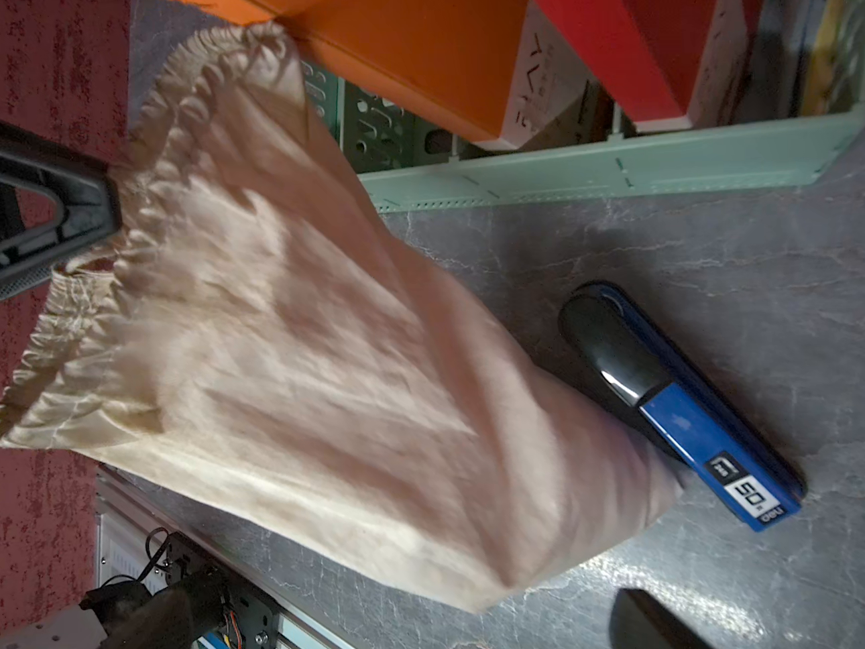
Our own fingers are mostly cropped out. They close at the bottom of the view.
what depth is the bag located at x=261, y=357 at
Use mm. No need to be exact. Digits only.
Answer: 152
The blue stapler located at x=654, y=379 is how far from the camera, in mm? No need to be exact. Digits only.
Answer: 231
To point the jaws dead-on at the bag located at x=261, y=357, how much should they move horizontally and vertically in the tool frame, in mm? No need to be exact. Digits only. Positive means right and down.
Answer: -46, -21
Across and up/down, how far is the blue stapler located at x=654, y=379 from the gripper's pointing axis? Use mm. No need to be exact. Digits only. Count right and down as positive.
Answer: 132, 23
